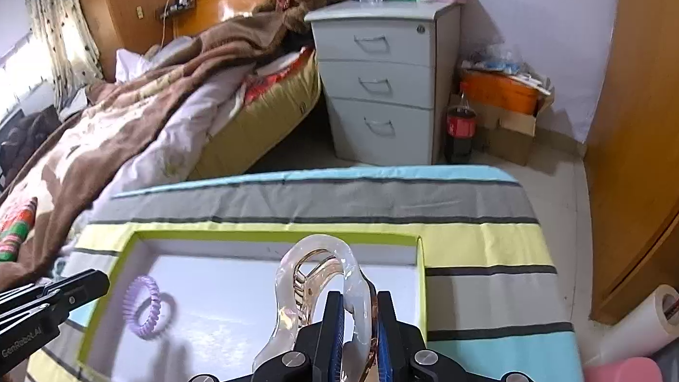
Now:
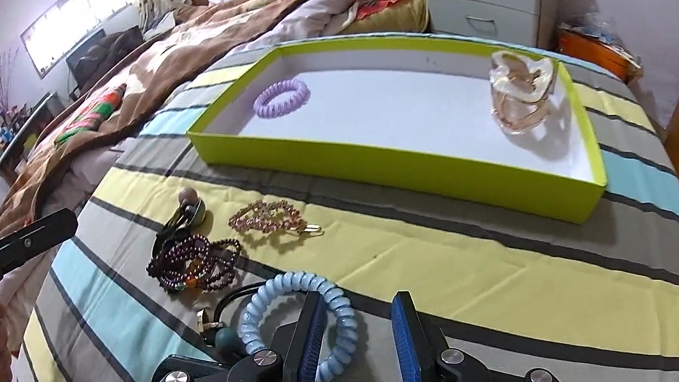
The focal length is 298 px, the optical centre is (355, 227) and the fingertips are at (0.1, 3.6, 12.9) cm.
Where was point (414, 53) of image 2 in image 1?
[255, 244]
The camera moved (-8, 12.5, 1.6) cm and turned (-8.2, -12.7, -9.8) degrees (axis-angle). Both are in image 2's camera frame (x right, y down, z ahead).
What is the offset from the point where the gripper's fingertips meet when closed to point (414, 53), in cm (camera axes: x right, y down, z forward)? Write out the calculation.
Match in image 1: (255, 244)
Lens distortion: too large to triangulate
Depth by eye ≈ 23.0 cm
Right of the camera ≈ 5.3 cm
Down from the camera ≈ -15.6 cm
Offset = (right, down, depth) − fingertips = (5.3, -15.6, 23.0) − (0.1, 3.6, 12.9) = (5.2, -19.2, 10.1) cm
Between the fingers? no
